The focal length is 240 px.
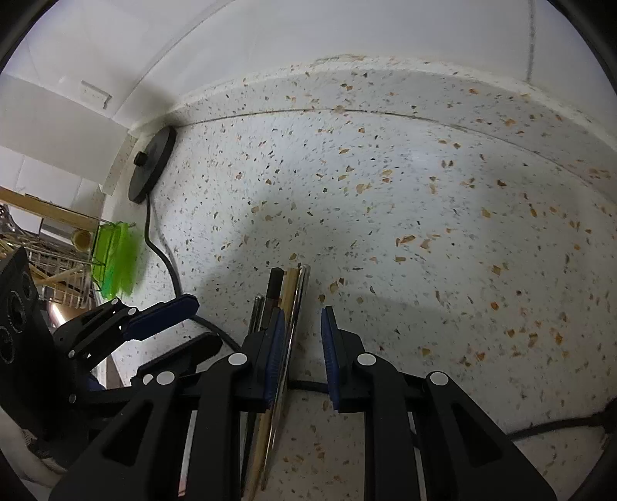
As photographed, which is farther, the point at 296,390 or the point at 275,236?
the point at 275,236

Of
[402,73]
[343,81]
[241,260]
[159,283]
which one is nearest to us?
[402,73]

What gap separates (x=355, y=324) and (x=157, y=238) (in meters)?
0.281

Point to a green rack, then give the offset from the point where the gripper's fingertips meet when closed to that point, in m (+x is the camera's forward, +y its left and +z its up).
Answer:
(116, 258), offset (0.153, 0.289, 0.037)

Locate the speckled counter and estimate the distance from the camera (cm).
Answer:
(386, 192), 14.1 cm

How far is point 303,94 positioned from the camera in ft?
0.557

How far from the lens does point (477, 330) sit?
9.9 centimetres

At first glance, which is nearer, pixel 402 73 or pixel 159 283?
pixel 402 73

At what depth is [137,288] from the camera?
29.3cm

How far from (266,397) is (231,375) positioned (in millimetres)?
14

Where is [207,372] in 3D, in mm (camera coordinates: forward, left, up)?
(72, 34, -40)

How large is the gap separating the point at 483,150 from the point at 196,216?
268mm

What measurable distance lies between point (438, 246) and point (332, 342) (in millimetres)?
81

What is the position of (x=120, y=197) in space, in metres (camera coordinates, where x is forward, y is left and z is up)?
(0.466, 0.473, 0.158)

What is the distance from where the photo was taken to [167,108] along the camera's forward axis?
0.979 ft

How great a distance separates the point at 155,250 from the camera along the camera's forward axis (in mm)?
250

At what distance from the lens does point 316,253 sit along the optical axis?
0.517 ft

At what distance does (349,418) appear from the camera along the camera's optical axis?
0.401 ft

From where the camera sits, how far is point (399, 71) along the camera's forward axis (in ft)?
0.339
